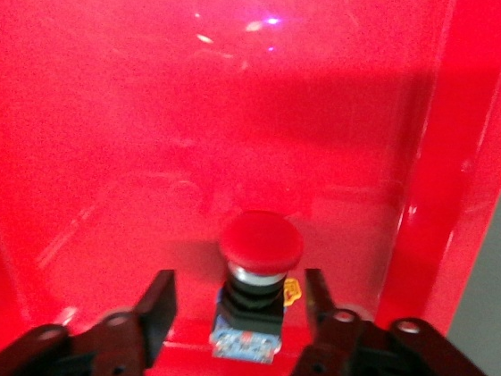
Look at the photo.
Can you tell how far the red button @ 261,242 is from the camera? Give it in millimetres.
Along the camera's viewing axis, the red button @ 261,242 is 162 millimetres out.
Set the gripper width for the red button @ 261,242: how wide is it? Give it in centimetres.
The red button @ 261,242 has a width of 3.8 centimetres.
